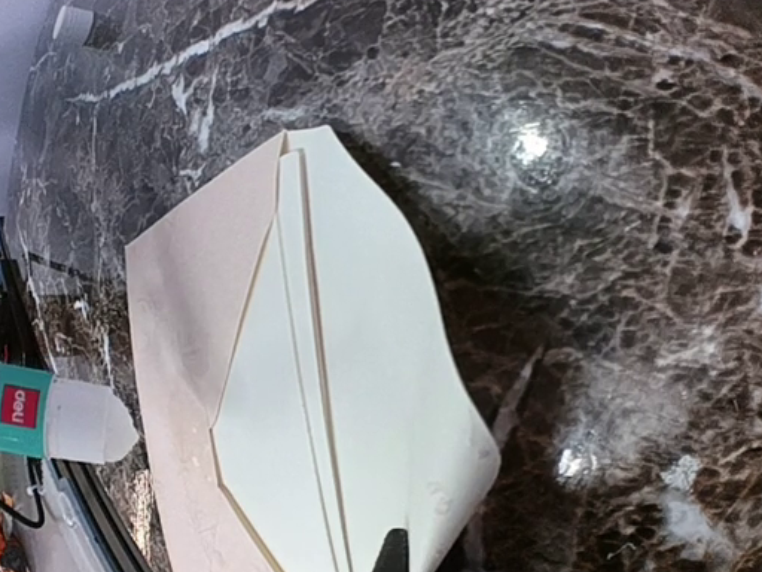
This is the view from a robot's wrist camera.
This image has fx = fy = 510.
Input: To find the small white cap @ (75, 23) in a copy of this photo rotated 180 degrees, should you look on the right or left?
Output: Right
Input: A cursor meant for the envelope @ (313, 425) was placed on the small white cap @ (75, 23) by mistake. Which direction, as seen in this photo, corrects it: right or left?
Output: Right
Input: With fake shallow focus locked on the nearest part of the scene, which of the envelope @ (313, 425) or the small white cap @ (75, 23) would look crisper?
Output: The envelope
Input: When painting this scene from back to front, would the envelope @ (313, 425) be painted before the small white cap @ (75, 23)?
Output: No
Input: Viewed upside down, would the envelope @ (313, 425) look lower in the photo than the small white cap @ (75, 23)?
Output: No
